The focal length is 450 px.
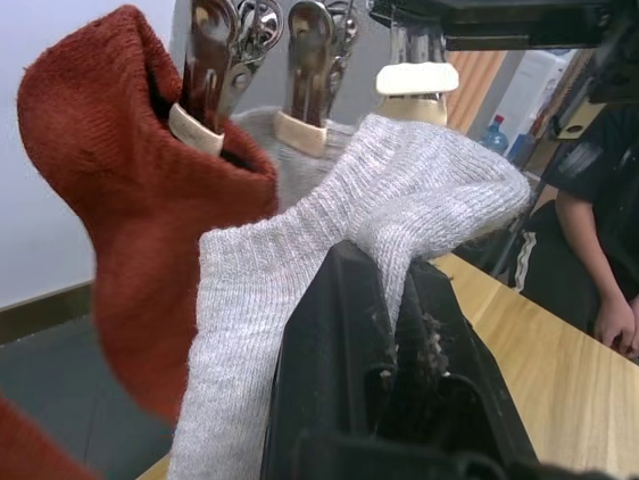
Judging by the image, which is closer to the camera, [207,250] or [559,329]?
[207,250]

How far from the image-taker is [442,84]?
130mm

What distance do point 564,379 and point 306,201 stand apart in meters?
0.425

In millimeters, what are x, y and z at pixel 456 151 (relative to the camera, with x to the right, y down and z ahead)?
(34, -22, 110)

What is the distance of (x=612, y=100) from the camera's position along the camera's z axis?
0.133m

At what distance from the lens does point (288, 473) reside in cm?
5.7

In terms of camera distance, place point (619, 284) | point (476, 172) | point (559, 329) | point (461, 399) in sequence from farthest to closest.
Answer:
point (619, 284)
point (559, 329)
point (476, 172)
point (461, 399)

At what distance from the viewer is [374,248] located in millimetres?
81

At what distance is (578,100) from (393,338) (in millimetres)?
118

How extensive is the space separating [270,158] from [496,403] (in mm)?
104

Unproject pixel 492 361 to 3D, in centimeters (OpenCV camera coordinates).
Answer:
(2.7, 1.9, 6.8)

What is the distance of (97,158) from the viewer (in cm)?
13.3

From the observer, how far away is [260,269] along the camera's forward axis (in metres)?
0.109

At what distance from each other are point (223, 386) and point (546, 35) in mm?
129

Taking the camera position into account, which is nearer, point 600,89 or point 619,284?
point 600,89

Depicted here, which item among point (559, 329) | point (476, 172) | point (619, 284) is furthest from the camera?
point (619, 284)

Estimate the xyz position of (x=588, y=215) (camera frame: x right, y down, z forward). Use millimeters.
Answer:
(550, -50, 892)

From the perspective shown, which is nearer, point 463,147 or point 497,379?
point 497,379

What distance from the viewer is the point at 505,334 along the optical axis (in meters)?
0.471

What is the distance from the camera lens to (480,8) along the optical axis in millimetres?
119

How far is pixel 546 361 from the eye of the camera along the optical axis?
44.5 cm

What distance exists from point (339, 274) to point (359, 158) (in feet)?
0.147

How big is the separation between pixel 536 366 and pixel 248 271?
0.419 m
